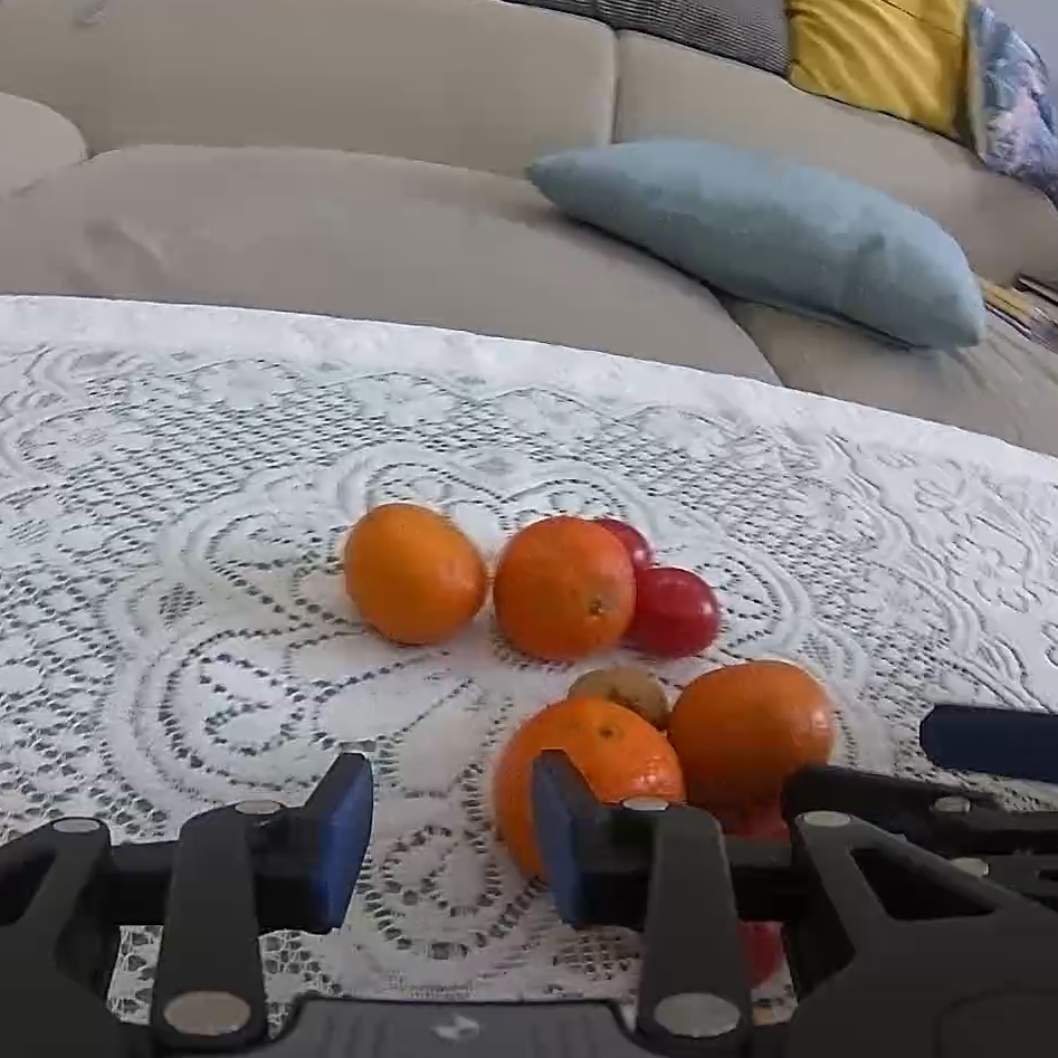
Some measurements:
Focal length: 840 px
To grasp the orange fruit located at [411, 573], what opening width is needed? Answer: Around 4.3 cm, I'd say.
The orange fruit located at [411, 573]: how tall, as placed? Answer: It's 3.7 cm tall.
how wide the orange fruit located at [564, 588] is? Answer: Something like 4.3 cm.
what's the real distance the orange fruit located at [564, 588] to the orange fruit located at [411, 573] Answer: approx 4.5 cm
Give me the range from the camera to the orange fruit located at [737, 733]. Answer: I'd say 19.8 cm.
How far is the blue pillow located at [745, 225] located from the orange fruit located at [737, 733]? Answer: The distance is about 62.0 cm.
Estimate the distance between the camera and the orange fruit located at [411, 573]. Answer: Depth: 23.6 cm.
